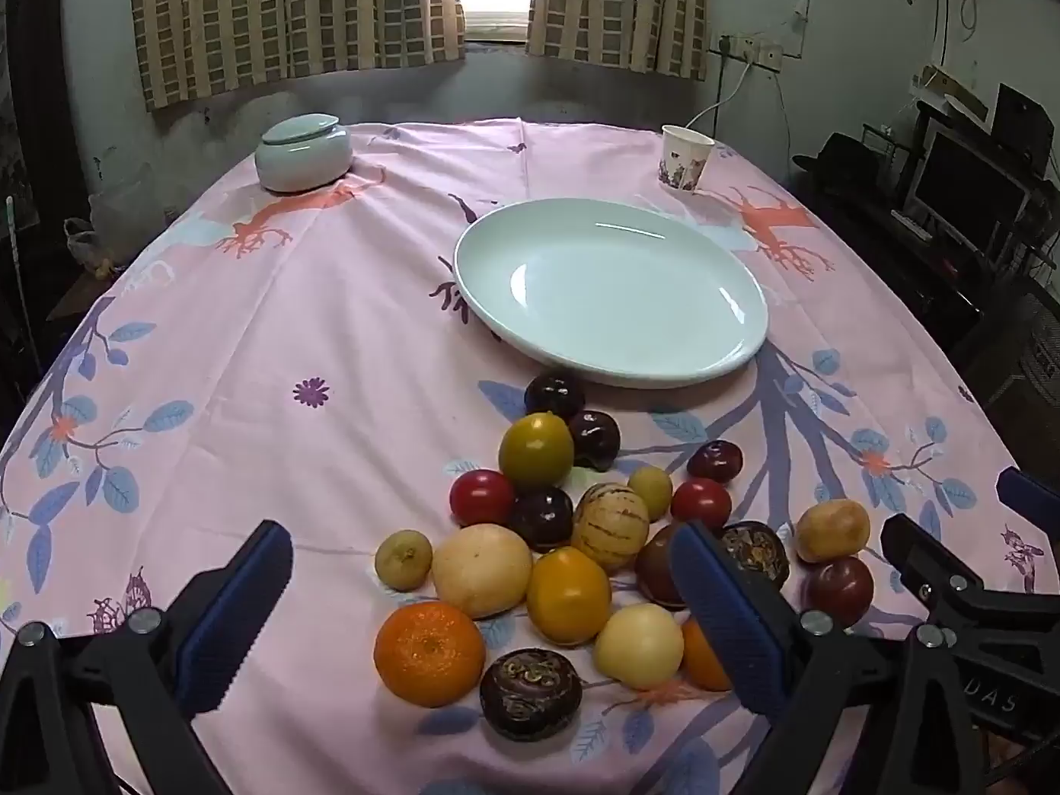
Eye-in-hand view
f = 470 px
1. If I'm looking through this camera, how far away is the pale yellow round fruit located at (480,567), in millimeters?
187 mm
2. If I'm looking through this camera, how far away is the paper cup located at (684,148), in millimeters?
491 mm
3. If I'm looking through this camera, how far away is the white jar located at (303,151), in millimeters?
512 mm
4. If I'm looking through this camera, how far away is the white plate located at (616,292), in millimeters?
368 mm
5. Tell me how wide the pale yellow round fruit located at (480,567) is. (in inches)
1.7 in
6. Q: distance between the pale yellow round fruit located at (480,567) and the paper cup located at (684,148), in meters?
0.549 m
